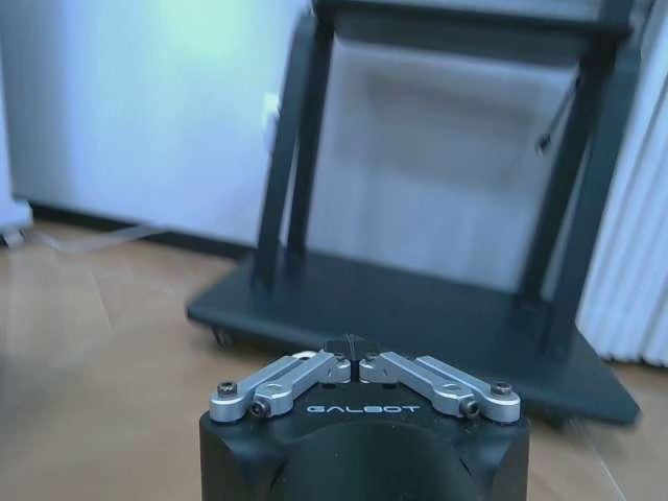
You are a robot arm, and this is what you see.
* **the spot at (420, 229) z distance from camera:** 40.0 inches
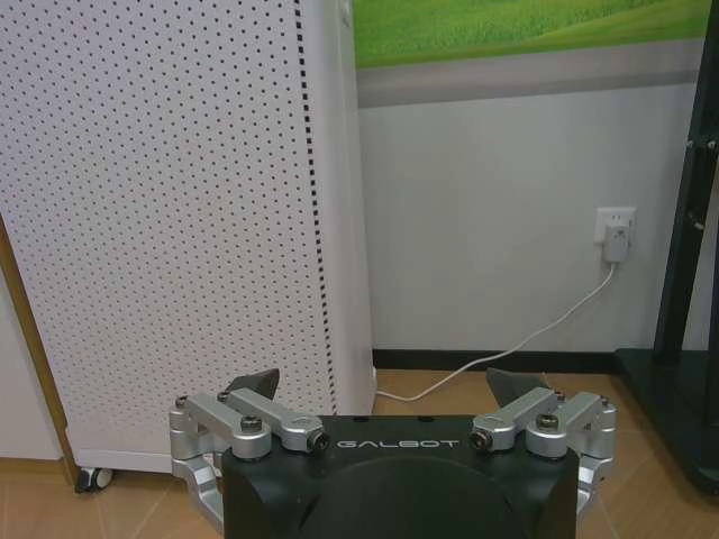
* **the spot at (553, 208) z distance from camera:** 41.2 inches
